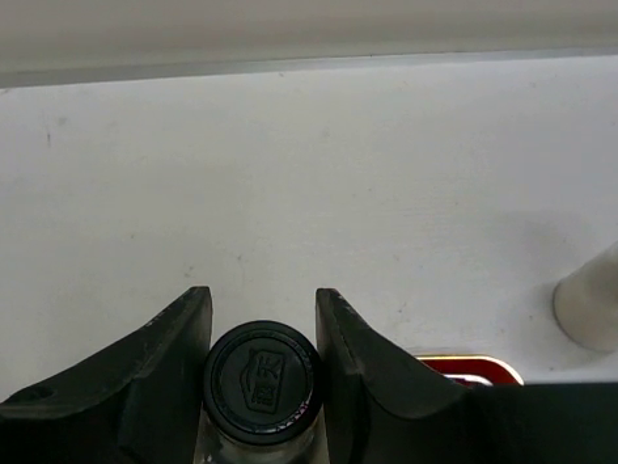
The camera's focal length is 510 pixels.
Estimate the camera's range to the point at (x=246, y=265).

~41.2 cm

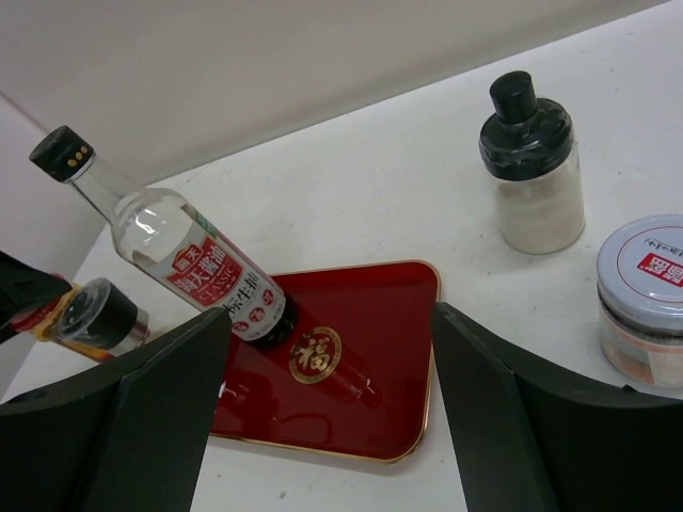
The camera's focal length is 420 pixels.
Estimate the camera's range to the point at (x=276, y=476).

~33.6 cm

